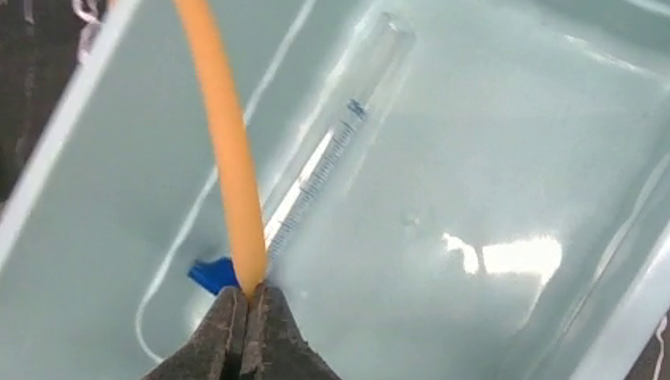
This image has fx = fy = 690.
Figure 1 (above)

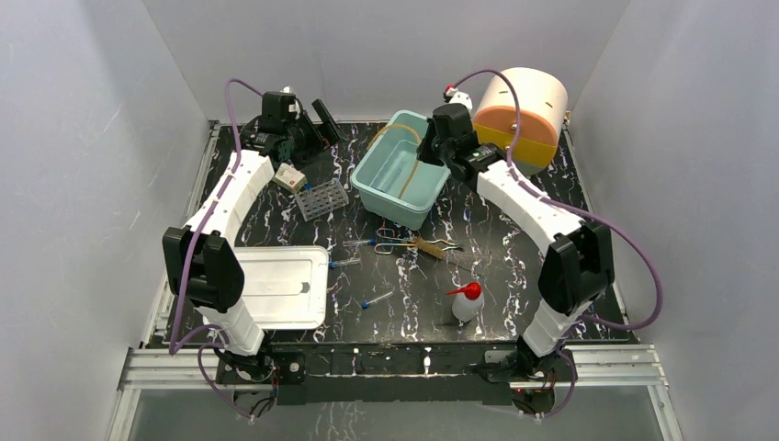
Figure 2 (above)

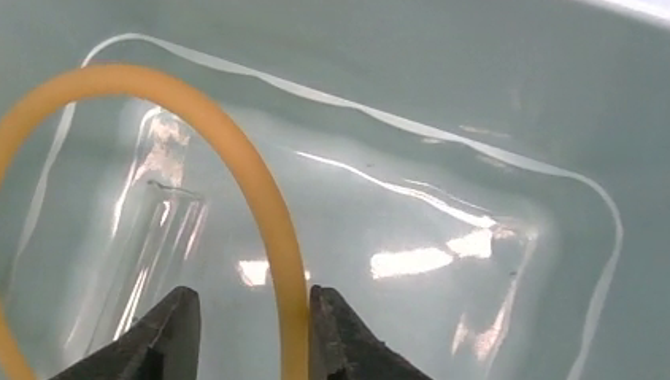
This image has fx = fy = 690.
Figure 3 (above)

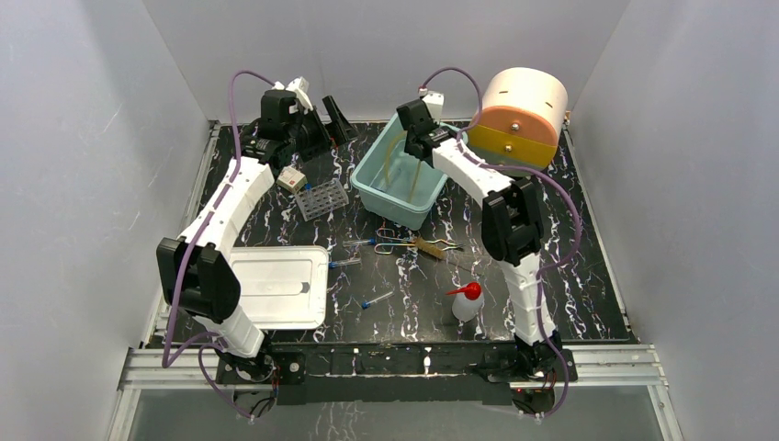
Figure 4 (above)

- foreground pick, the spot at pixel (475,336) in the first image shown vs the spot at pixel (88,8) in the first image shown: the spot at pixel (475,336) in the first image shown
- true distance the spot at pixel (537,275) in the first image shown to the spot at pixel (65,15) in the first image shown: 13.3 in
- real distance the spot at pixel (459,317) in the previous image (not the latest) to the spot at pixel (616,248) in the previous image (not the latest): 2.4 in
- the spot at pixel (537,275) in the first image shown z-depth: 13.1 in
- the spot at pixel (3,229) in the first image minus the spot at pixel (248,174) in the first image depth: 4.7 in
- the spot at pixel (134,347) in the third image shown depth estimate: 4.0 in
